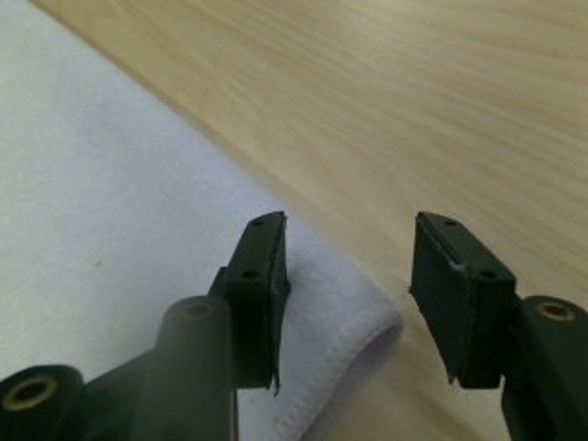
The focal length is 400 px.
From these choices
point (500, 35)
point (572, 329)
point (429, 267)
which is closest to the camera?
point (572, 329)

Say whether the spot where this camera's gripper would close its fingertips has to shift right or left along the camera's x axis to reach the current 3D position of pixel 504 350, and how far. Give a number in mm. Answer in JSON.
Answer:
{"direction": "right", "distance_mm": 24}

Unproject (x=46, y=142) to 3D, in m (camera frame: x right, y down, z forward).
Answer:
(-0.114, -0.036, 0.189)

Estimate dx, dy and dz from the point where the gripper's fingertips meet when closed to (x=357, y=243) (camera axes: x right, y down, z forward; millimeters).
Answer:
(8, 2, 30)

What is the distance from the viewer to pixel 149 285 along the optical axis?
0.426 feet

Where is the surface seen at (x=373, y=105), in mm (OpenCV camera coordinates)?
(35, -50, 171)

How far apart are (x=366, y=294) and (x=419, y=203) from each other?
6.3cm

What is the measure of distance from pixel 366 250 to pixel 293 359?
5.7 cm

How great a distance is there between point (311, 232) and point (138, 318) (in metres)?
0.06

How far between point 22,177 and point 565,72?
0.24 metres

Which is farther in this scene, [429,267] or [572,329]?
[429,267]

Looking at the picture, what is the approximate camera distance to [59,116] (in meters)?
0.20

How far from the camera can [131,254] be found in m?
0.14

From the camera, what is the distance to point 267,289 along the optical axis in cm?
7.2

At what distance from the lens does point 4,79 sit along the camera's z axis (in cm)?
22.0

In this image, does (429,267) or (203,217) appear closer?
(429,267)

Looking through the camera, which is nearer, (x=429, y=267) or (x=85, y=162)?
(x=429, y=267)

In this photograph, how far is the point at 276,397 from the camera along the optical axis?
0.09 meters

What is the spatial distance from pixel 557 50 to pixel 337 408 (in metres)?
0.17

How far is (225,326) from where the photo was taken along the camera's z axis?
6.5 cm

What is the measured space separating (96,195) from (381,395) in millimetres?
134

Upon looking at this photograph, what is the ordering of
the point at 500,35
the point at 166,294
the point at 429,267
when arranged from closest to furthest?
the point at 429,267 → the point at 166,294 → the point at 500,35

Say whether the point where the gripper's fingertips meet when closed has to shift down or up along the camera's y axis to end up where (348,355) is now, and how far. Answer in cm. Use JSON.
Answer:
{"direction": "down", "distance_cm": 2.4}

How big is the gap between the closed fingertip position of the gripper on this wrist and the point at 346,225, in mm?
35

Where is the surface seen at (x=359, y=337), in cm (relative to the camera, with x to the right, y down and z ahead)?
(1.5, 2.7, 9.1)

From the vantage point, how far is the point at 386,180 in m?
0.15

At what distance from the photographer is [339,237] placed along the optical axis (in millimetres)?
144
